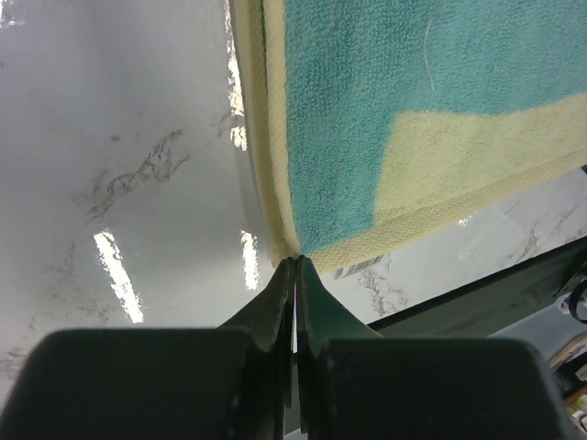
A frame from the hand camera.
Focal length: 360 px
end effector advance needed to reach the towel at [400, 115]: 0.03 m
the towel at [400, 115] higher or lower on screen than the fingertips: higher
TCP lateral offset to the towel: right 0.04 m
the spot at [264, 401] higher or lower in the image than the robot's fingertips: lower
